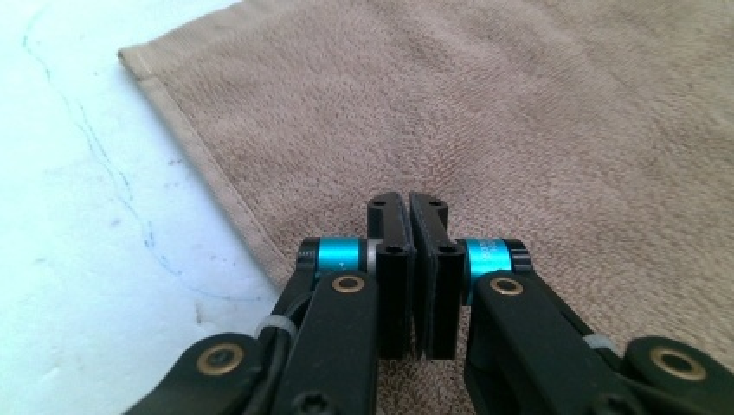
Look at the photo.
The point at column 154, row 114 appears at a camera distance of 13.5 centimetres.
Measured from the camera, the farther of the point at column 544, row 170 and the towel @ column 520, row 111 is the towel @ column 520, row 111.
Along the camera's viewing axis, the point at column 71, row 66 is 14.4 centimetres out.
